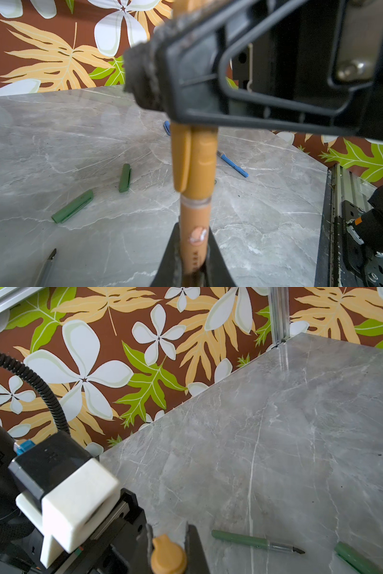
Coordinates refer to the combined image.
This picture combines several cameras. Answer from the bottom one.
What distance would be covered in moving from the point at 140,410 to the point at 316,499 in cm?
48.6

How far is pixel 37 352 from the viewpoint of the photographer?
1.433ft

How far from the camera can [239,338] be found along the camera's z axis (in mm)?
669

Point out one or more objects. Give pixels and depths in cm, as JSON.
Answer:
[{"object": "green pen", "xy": [256, 542], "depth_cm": 31.3}]

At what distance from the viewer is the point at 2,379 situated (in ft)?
1.408

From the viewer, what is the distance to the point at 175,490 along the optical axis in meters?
0.423

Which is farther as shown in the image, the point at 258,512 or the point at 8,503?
the point at 258,512

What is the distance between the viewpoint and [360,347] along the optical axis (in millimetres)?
527

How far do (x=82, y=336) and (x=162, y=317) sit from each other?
0.212m

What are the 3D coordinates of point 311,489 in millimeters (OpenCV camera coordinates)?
(181, 84, 348)

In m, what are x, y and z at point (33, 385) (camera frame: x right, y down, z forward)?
(-0.121, -0.032, 0.140)

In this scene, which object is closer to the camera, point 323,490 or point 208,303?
point 323,490

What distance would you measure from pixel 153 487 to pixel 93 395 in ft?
1.003

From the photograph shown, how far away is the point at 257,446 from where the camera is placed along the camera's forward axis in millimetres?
433

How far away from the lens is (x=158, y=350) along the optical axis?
0.570 m

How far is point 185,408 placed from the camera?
600 millimetres

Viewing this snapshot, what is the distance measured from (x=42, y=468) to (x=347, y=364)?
1.985 ft

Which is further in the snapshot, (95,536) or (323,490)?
(323,490)
